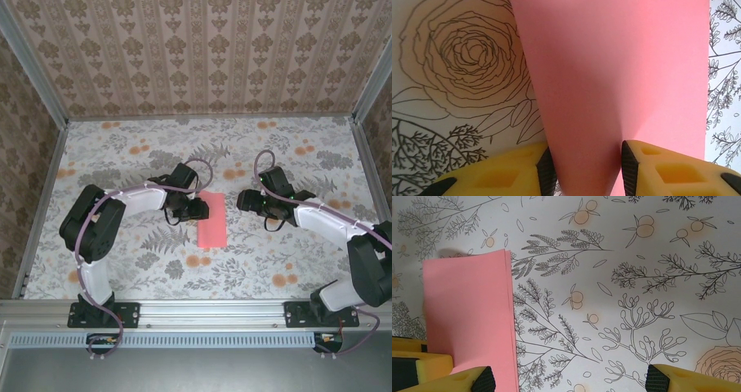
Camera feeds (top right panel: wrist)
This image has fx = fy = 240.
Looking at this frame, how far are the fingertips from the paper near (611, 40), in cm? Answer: Close to 4.5 cm.
